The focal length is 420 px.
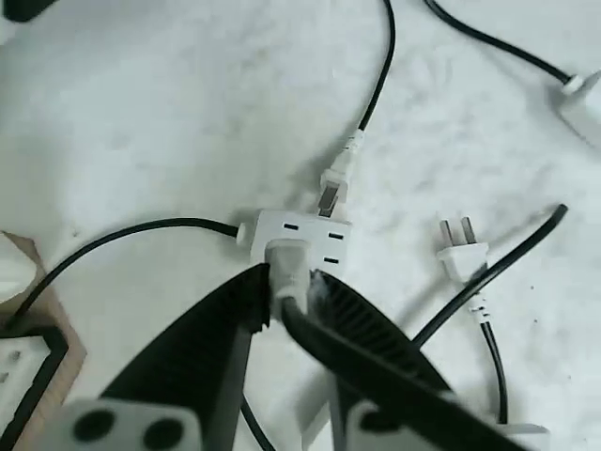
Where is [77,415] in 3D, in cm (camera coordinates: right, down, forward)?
(-3.9, 3.2, 7.1)

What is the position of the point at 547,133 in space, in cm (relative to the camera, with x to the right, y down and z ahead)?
(13.4, -5.2, 23.9)

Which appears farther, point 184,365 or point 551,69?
point 551,69

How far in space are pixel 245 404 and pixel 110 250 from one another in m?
0.098

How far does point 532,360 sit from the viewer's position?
0.681 ft

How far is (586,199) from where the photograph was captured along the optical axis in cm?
23.1

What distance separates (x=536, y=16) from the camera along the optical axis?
0.260 meters

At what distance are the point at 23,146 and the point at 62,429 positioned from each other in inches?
7.72

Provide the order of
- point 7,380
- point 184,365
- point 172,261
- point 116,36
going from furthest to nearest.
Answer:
1. point 116,36
2. point 172,261
3. point 7,380
4. point 184,365

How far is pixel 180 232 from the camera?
0.693ft

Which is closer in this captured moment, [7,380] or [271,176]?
[7,380]

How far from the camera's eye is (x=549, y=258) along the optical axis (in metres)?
0.221

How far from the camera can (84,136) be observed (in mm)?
220

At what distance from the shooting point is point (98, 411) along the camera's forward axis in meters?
0.073

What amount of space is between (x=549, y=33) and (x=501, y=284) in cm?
16.0

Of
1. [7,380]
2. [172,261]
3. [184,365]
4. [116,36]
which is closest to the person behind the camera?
[184,365]

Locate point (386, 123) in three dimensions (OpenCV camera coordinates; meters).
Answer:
(0.043, -0.056, 0.234)

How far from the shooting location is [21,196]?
0.687 feet

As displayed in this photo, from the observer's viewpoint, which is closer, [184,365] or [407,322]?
[184,365]

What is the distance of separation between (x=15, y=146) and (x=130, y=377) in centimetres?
18.7

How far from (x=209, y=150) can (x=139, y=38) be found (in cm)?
7.8

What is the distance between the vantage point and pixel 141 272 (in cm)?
20.5
